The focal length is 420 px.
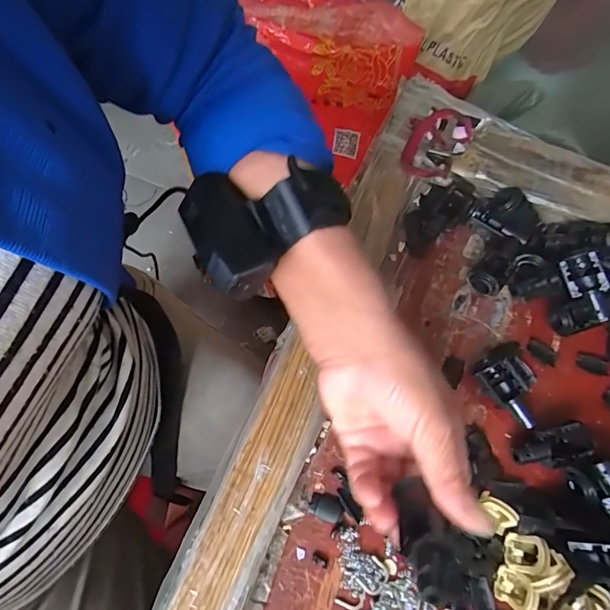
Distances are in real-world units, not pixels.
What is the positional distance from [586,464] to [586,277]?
0.138 m

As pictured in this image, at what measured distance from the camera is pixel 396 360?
0.688ft

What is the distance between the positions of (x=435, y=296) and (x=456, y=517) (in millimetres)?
188

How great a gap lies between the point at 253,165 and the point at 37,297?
0.437 ft

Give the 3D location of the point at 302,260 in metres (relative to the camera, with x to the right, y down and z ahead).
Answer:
(-0.001, -0.025, 0.231)

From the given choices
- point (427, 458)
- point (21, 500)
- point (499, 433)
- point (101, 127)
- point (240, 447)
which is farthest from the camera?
point (499, 433)

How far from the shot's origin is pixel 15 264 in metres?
0.147

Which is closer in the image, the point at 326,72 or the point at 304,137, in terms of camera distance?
the point at 304,137

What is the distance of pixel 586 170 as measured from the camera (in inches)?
14.80

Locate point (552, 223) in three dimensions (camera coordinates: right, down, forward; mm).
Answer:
(215, -71, 374)

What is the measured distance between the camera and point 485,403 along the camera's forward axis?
1.066ft

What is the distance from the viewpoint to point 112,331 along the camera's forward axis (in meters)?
0.285

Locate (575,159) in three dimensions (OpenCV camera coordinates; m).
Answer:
(0.238, -0.128, 0.380)

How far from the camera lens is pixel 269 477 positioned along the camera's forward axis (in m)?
0.273

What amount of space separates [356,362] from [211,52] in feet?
0.609

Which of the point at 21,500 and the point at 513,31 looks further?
the point at 513,31

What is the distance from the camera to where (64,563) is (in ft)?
0.951

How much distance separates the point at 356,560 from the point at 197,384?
0.643ft

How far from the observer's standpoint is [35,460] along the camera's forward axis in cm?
23.3

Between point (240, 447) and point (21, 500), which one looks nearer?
point (21, 500)

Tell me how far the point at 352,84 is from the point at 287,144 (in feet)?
1.450

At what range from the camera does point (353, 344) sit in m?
0.218

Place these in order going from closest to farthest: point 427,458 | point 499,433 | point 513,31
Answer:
1. point 427,458
2. point 499,433
3. point 513,31
